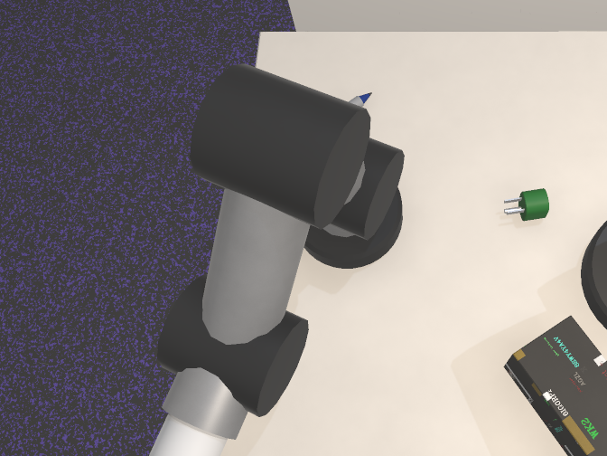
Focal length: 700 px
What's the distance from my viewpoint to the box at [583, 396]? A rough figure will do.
0.59 m
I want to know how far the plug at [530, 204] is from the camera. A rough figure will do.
0.69 m
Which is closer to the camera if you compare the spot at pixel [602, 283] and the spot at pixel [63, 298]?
The spot at pixel [602, 283]
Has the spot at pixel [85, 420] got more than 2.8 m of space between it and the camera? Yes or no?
No
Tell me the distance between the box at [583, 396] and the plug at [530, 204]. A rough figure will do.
0.20 m
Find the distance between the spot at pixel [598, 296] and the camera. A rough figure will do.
0.65 m
